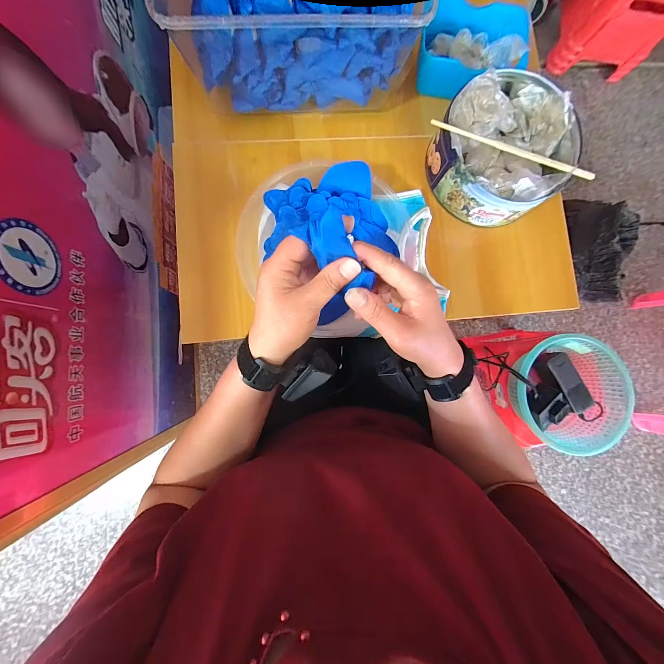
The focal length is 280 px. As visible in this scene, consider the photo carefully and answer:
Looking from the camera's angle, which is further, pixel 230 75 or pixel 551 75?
pixel 551 75

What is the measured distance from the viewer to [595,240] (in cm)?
67.4

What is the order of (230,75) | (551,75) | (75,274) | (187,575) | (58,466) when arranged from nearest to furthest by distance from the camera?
(187,575) < (230,75) < (75,274) < (58,466) < (551,75)

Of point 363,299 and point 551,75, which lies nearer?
point 363,299

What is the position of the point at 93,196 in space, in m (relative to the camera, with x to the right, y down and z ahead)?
(-0.384, -0.218, 0.457)

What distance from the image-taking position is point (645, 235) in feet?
3.09

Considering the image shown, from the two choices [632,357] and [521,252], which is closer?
[521,252]

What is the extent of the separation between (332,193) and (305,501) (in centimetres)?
37.4

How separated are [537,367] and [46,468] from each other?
3.273 feet

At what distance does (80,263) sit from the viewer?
42.6 cm

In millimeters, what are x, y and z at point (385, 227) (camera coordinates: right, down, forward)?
(75, -148, 400)

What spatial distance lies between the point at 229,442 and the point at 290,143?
42.8cm

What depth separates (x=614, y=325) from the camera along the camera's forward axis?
0.93 meters

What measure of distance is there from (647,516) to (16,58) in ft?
5.63

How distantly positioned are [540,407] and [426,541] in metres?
0.51

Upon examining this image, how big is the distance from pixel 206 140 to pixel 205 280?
0.690ft

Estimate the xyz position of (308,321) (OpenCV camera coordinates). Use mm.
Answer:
(-21, -10, 254)

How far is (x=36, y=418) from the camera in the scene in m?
0.35

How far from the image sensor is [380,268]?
0.794 feet

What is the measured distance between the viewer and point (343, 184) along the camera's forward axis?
39.4cm

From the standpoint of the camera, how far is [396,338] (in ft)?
0.84

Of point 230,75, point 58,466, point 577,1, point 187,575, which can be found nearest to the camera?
point 187,575

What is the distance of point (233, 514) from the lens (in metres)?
0.23
